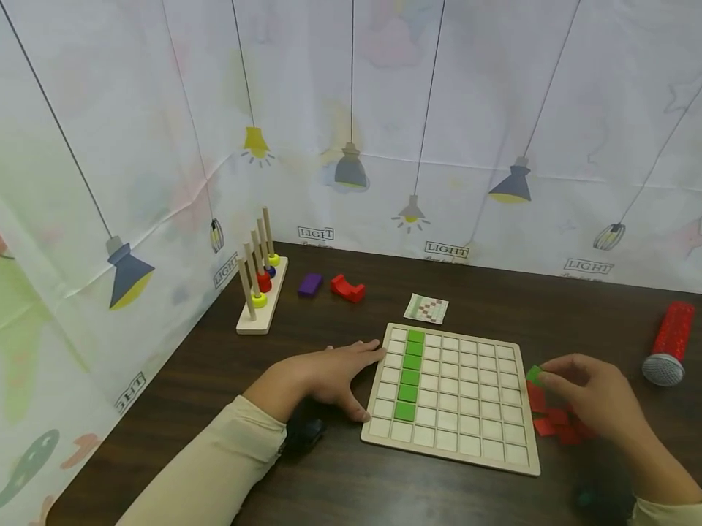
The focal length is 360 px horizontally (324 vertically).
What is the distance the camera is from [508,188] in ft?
2.05

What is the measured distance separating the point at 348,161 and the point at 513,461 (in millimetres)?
582

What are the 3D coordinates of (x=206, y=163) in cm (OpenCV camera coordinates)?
(-21.8, -16.7, 56.6)

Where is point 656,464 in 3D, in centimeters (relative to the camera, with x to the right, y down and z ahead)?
(29.6, 21.7, 32.6)

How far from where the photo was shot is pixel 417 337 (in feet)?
1.94

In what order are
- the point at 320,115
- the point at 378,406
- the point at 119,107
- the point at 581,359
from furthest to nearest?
the point at 320,115, the point at 378,406, the point at 581,359, the point at 119,107

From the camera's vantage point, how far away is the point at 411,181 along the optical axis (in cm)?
66.4

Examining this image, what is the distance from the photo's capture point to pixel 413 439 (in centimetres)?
45.6

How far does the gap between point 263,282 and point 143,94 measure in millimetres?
372

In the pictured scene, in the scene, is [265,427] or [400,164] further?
[400,164]

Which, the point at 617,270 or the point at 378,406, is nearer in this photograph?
the point at 378,406

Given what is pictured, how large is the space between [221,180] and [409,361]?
464mm

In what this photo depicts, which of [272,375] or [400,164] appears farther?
[400,164]

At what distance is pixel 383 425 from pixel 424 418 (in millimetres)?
57

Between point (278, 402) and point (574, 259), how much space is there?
634 mm

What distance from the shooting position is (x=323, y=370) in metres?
0.43

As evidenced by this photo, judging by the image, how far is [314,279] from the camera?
0.71m

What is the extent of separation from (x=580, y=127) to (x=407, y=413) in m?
0.54

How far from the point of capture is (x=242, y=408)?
1.302 feet

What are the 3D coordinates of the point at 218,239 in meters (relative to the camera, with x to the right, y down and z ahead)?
(-0.237, -0.047, 0.670)

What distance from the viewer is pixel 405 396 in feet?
1.66

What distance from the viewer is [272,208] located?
805 millimetres

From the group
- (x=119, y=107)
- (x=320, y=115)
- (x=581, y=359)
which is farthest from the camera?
(x=320, y=115)
